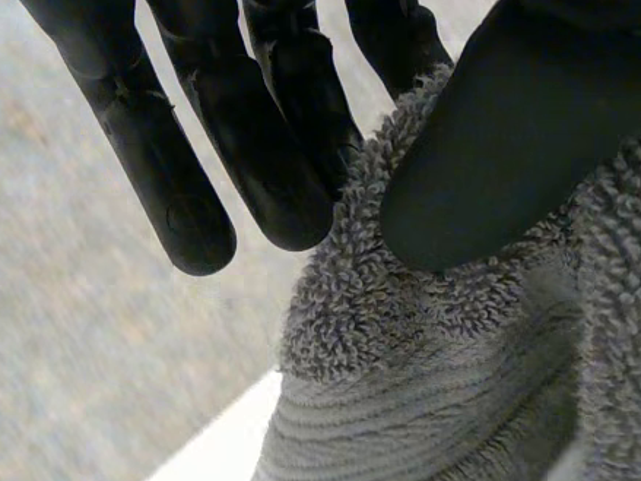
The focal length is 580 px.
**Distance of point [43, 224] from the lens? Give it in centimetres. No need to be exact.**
66

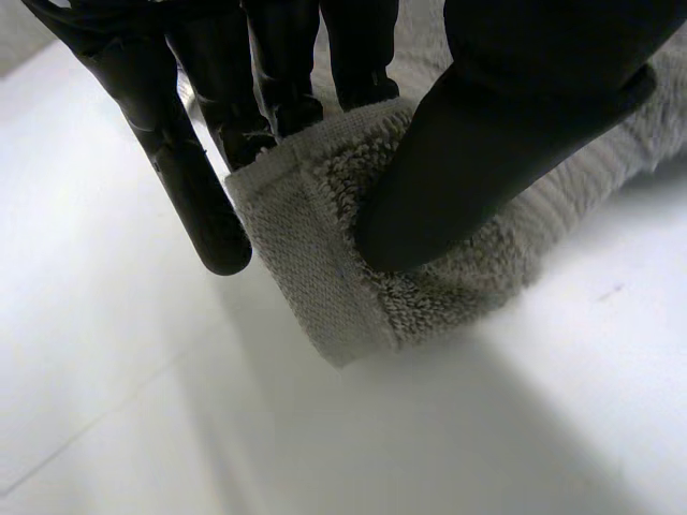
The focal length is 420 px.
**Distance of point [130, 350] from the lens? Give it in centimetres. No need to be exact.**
22

